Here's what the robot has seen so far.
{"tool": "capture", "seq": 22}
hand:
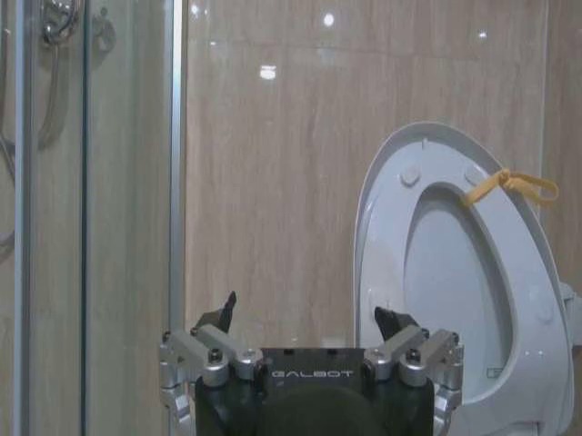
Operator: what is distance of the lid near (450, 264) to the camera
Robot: 601 millimeters
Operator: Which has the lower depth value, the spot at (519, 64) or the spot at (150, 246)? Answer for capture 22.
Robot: the spot at (150, 246)
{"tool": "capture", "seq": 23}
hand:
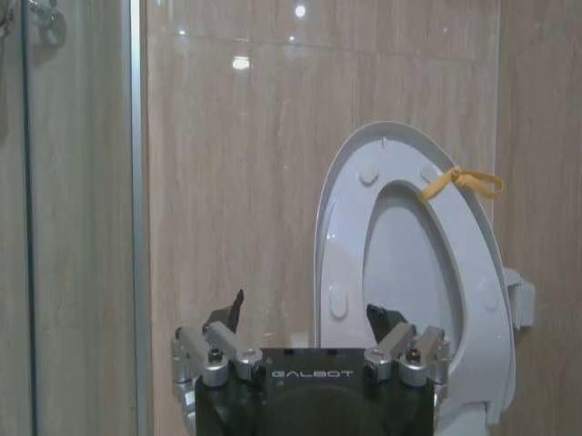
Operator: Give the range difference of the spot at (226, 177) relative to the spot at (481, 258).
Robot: 269 millimeters
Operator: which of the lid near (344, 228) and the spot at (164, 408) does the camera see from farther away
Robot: the spot at (164, 408)
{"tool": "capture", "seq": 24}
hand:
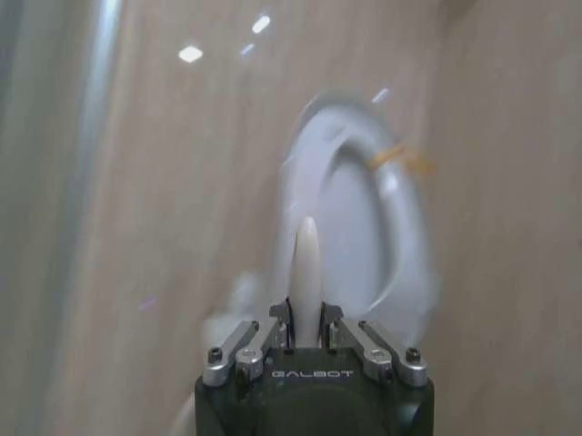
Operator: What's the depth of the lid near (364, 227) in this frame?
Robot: 732 millimeters
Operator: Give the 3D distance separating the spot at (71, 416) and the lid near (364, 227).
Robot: 765 millimeters
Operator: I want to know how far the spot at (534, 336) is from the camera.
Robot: 744 millimeters
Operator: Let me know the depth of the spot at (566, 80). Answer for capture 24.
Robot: 759 millimeters
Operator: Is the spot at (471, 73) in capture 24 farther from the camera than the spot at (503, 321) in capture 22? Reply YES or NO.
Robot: YES
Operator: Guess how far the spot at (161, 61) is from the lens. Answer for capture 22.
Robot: 727 millimeters
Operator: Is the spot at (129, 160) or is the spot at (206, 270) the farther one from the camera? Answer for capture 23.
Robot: the spot at (206, 270)
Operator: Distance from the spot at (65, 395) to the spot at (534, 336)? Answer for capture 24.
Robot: 1146 millimeters
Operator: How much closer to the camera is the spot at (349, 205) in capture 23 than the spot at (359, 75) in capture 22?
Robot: 275 millimeters
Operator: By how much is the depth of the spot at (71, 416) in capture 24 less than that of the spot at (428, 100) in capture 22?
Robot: 218 millimeters
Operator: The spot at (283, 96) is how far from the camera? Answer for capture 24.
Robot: 936 millimeters
